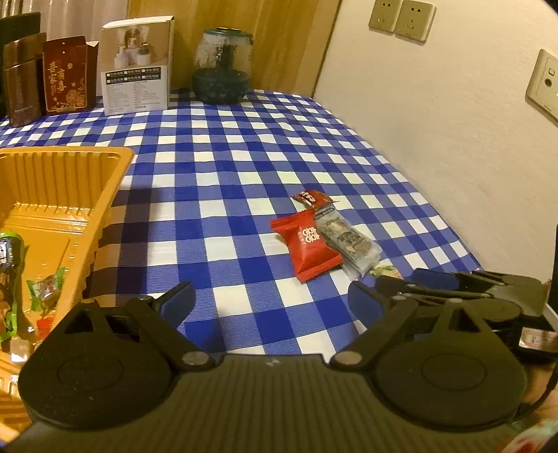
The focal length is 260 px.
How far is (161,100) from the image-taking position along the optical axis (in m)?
0.432

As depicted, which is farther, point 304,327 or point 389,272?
point 389,272

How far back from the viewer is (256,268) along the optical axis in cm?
23.2

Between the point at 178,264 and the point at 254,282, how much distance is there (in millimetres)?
68

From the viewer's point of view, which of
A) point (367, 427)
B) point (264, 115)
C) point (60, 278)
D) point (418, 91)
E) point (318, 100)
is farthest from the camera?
point (318, 100)

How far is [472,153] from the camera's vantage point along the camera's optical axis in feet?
0.989

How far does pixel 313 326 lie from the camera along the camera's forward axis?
19.9 cm

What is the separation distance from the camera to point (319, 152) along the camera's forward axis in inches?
16.86

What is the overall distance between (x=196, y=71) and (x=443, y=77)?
47.0 cm

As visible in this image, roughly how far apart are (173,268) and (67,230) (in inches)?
5.25

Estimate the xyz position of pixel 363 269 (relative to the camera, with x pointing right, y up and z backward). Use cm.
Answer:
(8.8, -4.7, -23.6)

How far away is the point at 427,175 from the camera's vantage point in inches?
15.47

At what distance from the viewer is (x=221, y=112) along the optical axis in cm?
48.3

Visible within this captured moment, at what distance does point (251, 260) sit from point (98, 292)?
0.465ft

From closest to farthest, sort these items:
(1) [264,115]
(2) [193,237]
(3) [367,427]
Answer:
(3) [367,427] → (2) [193,237] → (1) [264,115]

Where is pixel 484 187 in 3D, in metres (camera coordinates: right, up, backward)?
(0.317, 0.048, -0.290)

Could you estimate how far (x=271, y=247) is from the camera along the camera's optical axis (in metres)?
0.254

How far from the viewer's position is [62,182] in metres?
0.217

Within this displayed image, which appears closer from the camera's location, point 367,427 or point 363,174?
point 367,427

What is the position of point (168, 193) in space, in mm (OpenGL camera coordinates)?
(-118, 30, -281)

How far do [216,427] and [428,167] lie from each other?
18.50 inches

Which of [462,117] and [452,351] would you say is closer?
[452,351]

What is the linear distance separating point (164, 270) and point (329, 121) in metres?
0.500
